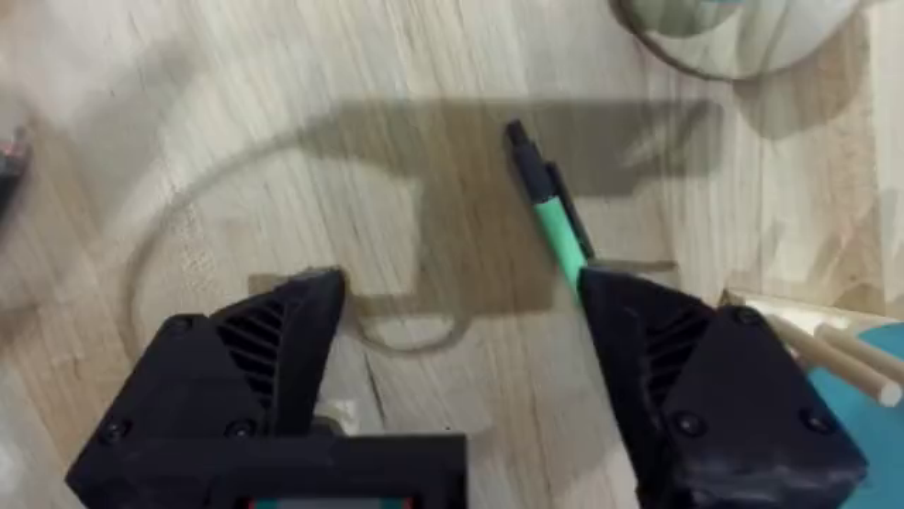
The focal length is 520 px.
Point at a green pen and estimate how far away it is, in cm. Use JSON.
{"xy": [544, 185], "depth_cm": 19.9}
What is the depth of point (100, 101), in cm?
19.0
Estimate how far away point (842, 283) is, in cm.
22.6
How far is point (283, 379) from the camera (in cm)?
16.1
